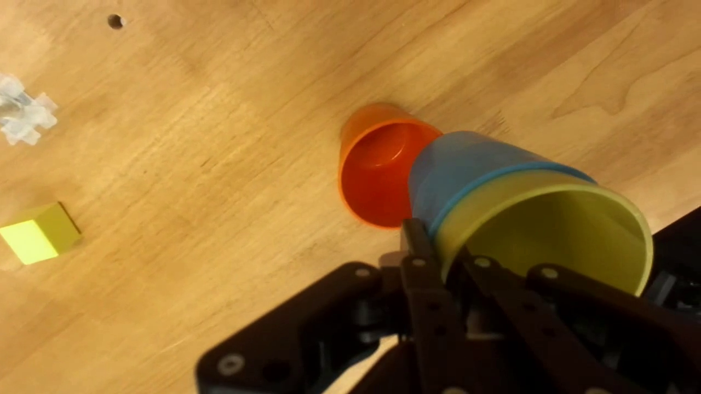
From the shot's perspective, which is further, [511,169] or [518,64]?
[518,64]

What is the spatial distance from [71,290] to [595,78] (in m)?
0.49

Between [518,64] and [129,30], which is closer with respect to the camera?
[129,30]

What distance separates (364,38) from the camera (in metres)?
0.29

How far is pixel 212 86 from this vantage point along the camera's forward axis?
29.5cm

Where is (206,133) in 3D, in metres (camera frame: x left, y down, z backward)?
(0.112, -0.051, -0.311)

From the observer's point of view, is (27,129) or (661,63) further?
(661,63)

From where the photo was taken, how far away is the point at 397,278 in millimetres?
127

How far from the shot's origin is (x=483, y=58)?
30.9 cm

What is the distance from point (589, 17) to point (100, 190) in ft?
1.32

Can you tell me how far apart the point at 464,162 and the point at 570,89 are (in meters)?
0.22

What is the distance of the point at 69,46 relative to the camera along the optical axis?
272 mm

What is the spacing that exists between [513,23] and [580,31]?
5.5 cm

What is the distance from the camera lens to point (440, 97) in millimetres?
320

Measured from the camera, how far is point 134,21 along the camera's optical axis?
270mm

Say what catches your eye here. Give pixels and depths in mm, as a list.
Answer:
- tapered yellow plastic cup [553,235]: 191 mm
- tapered blue plastic cup [465,164]: 169 mm

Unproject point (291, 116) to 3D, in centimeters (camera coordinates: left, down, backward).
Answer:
(4.7, -6.5, -31.2)

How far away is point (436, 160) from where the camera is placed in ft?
0.63
